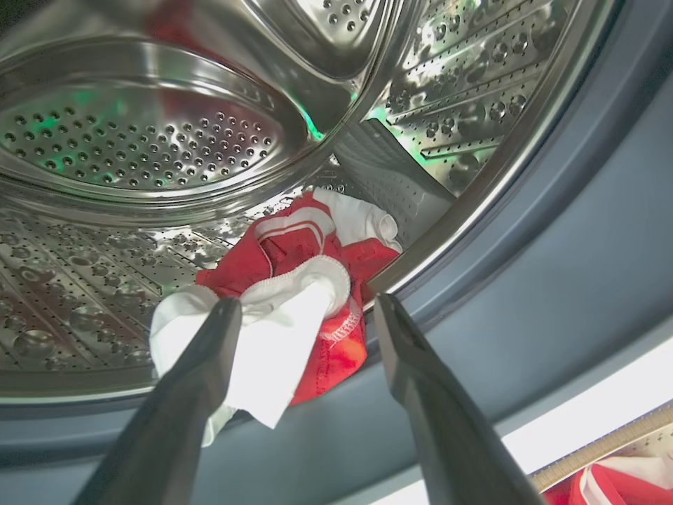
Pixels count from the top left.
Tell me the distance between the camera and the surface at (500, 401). 15.4 cm
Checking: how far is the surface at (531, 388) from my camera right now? 14.6 cm
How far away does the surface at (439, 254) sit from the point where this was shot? 19.5 cm
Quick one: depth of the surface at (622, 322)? 12.4 cm
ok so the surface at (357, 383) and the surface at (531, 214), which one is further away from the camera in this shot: the surface at (357, 383)
